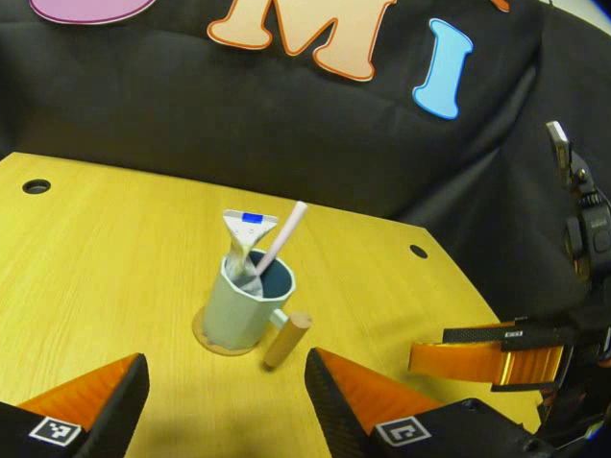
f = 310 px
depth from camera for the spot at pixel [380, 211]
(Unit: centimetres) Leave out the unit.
84.1
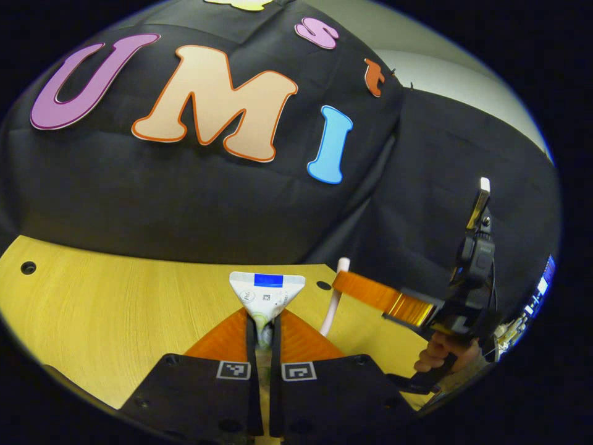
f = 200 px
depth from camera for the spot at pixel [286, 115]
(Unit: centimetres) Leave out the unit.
44.0
